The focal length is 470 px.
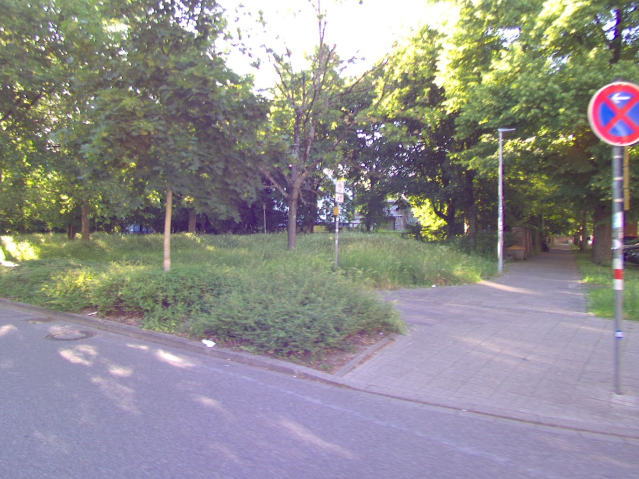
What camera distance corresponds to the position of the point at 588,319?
26.7 feet

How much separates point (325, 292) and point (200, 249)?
15024 mm

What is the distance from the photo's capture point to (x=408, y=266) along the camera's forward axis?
42.0 ft

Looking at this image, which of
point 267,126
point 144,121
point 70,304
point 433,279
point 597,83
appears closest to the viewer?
point 597,83

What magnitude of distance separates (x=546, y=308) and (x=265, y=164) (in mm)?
6123

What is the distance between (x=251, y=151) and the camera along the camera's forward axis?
9.59 meters

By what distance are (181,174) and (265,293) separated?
10.1ft

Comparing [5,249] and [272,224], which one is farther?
[272,224]

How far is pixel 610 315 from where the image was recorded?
855 centimetres

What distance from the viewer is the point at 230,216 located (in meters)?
9.20

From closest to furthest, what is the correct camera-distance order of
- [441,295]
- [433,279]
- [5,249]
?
[441,295], [433,279], [5,249]

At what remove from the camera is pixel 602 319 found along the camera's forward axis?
819 cm

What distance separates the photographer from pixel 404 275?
1248 cm

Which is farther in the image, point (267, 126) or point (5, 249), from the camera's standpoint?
point (5, 249)

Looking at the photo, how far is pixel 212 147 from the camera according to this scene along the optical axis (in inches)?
345

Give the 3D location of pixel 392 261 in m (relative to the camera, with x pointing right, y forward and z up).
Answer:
(1.85, 12.35, -0.54)

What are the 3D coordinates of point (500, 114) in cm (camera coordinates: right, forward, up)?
(611, 1653, 418)

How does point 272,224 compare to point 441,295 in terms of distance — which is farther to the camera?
point 272,224

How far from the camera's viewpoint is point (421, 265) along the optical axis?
12842mm

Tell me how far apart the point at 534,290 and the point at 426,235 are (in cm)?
1806

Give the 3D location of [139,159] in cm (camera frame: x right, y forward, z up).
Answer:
(-363, 903, 157)

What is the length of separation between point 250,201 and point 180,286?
2.42 meters

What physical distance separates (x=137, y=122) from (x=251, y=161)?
262cm
